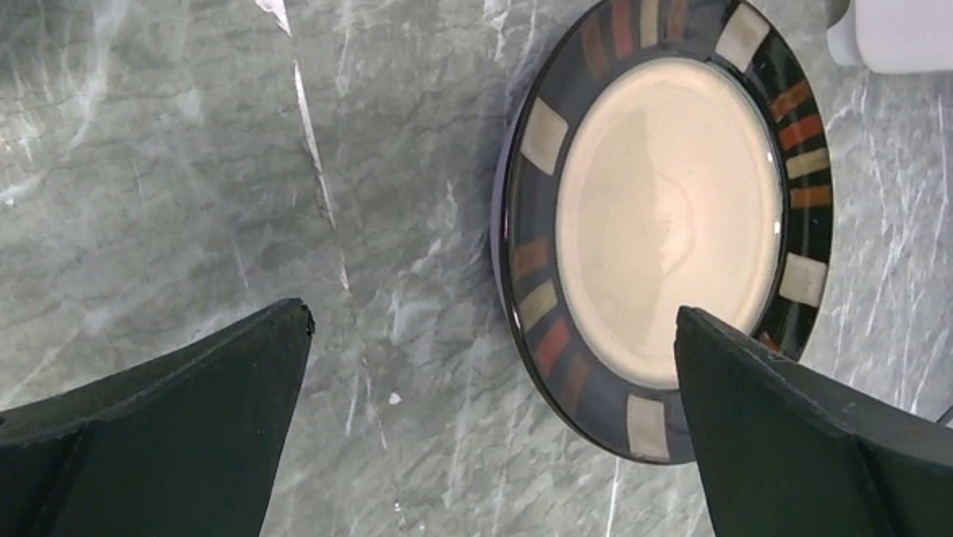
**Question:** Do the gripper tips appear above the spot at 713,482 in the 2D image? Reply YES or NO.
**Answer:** YES.

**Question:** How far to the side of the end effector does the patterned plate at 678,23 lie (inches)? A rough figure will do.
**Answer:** For the patterned plate at 678,23: 3 inches right.

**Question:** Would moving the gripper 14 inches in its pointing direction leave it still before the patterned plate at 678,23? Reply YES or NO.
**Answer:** NO

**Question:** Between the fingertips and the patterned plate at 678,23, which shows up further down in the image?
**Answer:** The fingertips are further down in the image.

